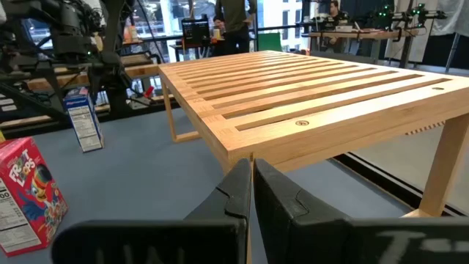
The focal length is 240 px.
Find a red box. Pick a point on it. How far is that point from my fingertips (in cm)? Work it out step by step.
Where the fingertips would meet: at (255, 171), depth ≈ 10.9 cm
Red box: at (33, 205), depth ≈ 28.4 cm
Forward = object depth - fingertip depth = 28.4 - 10.9 = 17.5 cm
Right of the fingertips ≈ -25.1 cm
Down from the fingertips ≈ 7.1 cm
Total distance = √(forward² + right² + down²) = √(17.5² + (-25.1)² + 7.1²) = 31.4 cm
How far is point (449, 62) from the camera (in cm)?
323.5
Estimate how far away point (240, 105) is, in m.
0.186
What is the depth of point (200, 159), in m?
0.473
